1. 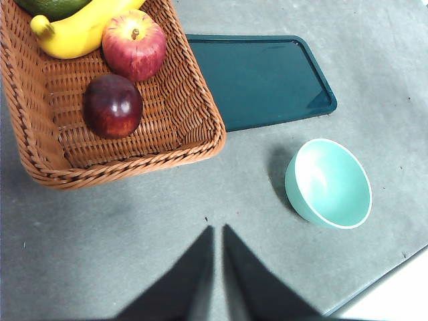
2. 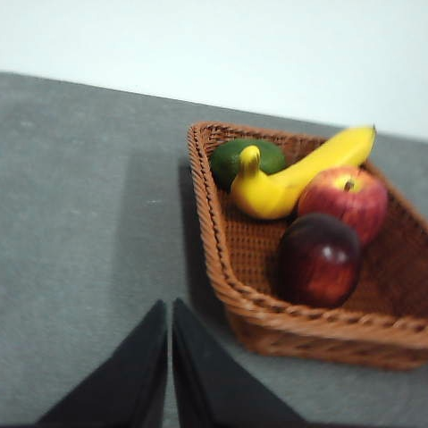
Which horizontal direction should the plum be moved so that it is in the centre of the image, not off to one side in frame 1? right
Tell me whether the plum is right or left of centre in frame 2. right
